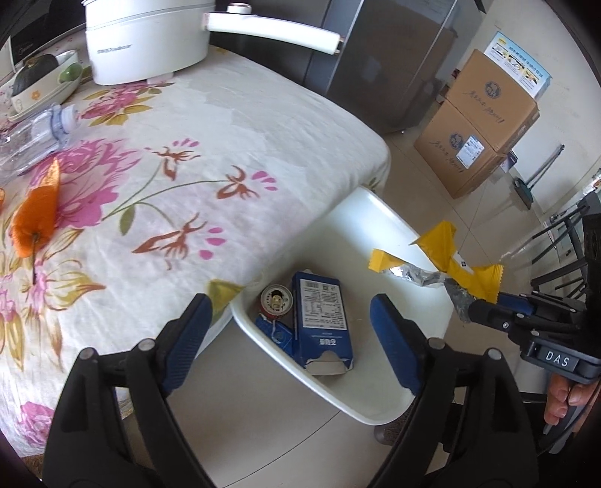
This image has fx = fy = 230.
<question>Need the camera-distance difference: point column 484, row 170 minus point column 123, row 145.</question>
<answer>50.3 cm</answer>
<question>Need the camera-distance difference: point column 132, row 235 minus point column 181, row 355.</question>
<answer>6.4 cm</answer>
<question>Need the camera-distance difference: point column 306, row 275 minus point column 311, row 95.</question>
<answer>11.6 cm</answer>
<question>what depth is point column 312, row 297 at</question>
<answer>37.9 cm</answer>
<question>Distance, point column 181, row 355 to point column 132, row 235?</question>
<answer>10.6 cm</answer>
